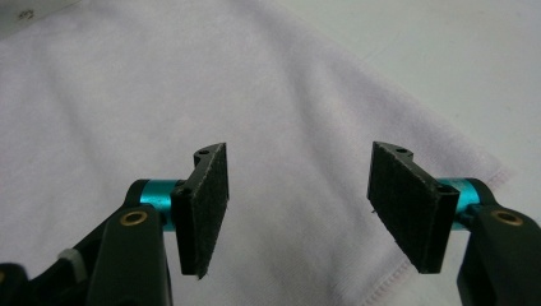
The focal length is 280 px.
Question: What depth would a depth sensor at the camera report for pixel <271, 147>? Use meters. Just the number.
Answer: 0.170

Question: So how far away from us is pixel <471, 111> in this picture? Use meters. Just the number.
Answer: 0.169

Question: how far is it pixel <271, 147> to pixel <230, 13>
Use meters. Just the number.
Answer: 0.142

